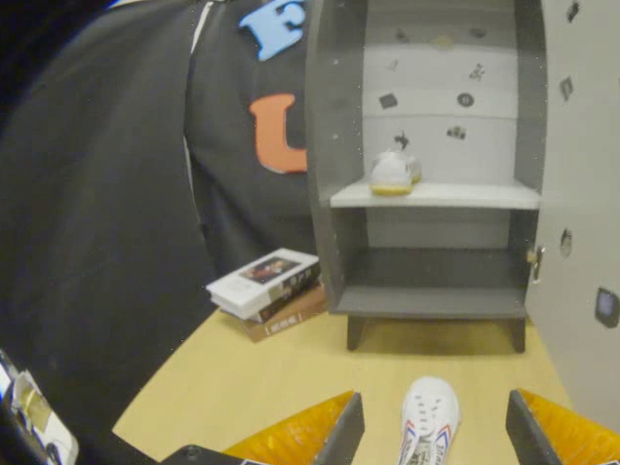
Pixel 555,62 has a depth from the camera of 28.4 cm.
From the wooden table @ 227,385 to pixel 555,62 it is 84.0 cm.
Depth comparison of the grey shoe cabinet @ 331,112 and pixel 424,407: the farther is the grey shoe cabinet @ 331,112.
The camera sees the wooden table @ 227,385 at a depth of 57.2 cm.
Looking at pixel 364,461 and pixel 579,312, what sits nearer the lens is pixel 579,312.
